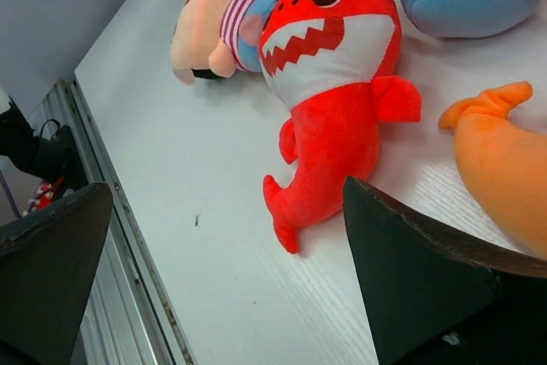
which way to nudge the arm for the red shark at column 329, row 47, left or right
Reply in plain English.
Measured against the claw, the red shark at column 329, row 47 lies right.
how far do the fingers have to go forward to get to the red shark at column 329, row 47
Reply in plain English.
In the gripper's forward direction, the gap from the tips to the red shark at column 329, row 47 measures 14.8 centimeters.
